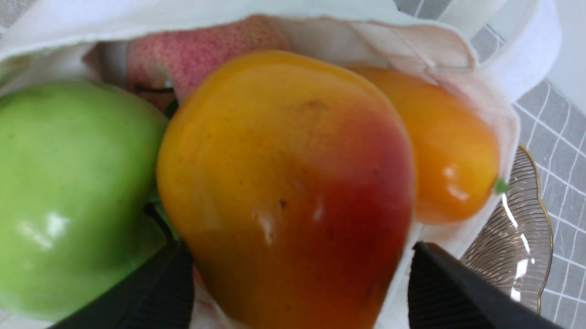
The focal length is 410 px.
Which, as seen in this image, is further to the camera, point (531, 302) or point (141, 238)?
point (531, 302)

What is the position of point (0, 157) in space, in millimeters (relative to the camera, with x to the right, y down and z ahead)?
(-69, -3, 97)

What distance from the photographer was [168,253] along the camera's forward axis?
10.5 cm

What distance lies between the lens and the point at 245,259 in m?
0.099

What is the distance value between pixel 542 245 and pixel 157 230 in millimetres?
374

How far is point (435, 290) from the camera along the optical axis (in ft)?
0.331

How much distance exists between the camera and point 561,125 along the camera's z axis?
45.3 centimetres

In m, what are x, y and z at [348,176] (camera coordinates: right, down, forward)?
(0.013, 0.002, 0.097)

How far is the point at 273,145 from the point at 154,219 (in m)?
0.048

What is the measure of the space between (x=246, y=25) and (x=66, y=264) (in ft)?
0.290

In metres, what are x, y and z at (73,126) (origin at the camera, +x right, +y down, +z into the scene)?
(-0.055, -0.011, 0.103)

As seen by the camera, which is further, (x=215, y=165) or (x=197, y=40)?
(x=197, y=40)

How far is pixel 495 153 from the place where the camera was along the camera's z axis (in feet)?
0.501

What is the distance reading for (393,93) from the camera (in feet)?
0.499

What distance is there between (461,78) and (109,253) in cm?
13.2

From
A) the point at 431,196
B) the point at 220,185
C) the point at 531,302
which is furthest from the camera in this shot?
the point at 531,302

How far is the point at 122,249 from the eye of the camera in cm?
11.1

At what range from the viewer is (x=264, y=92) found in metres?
0.100

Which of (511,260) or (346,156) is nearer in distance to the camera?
(346,156)

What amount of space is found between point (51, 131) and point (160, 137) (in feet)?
0.086

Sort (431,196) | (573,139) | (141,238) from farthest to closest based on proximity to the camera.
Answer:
(573,139)
(431,196)
(141,238)

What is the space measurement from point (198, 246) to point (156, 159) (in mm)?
27

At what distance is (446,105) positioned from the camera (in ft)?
0.492
